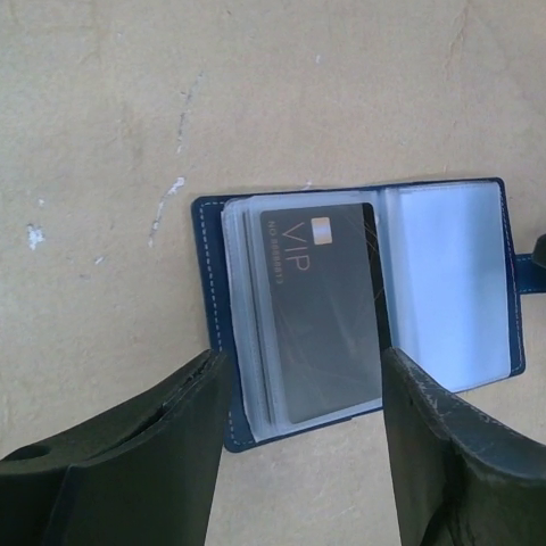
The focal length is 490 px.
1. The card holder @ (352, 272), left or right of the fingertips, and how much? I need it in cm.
right 1.7
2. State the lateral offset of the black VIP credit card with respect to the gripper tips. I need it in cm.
right 0.8
